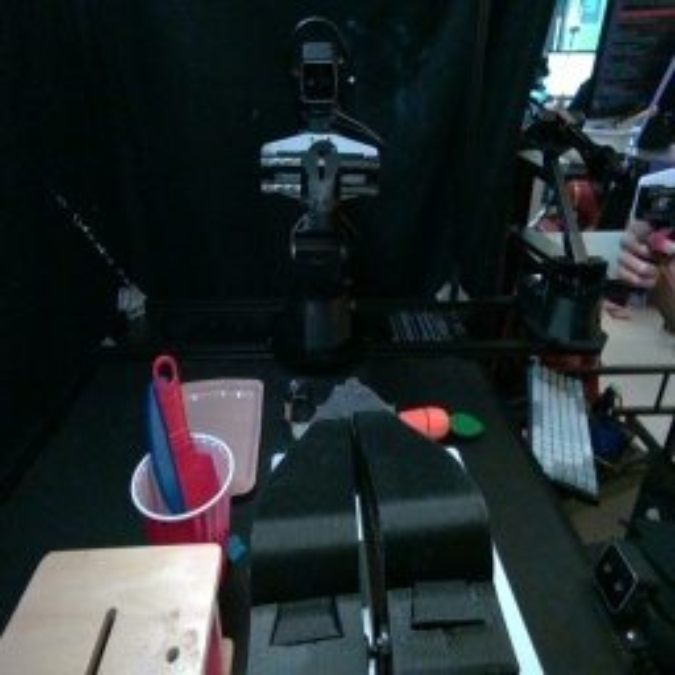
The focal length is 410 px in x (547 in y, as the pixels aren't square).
(1) between the blue knife at [164, 446] and the spot at pixel [278, 446] which is further from camera
[A] the spot at pixel [278, 446]
[B] the blue knife at [164, 446]
Solution: [A] the spot at pixel [278, 446]
(2) I need to know: is the spot at pixel [61, 191] nearer the camera than the spot at pixel [162, 639] is?
[A] Yes
[B] No
Solution: [B] No
(3) Depth reading at the spot at pixel [77, 185]?
[A] 73.4 cm
[B] 47.0 cm
Solution: [A] 73.4 cm
(4) Say the depth of the spot at pixel [433, 238].
[A] 956.7 cm
[B] 91.0 cm
[C] 436.8 cm
[D] 199.4 cm
Solution: [B] 91.0 cm
(5) camera to the spot at pixel [428, 238] distance pls
[A] 48.9 cm
[B] 91.1 cm
Solution: [B] 91.1 cm
(6) Are the camera and the spot at pixel [354, 206] more than 47 cm apart?
[A] Yes
[B] No
Solution: [A] Yes
